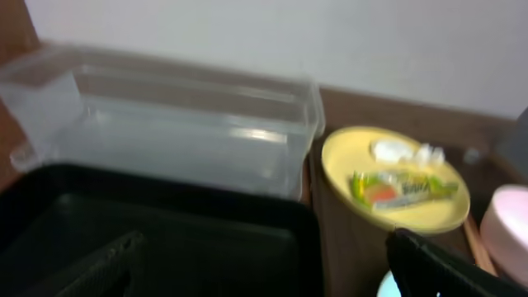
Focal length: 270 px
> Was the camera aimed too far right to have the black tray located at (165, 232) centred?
yes
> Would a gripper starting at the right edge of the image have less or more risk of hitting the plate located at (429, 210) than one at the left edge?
more
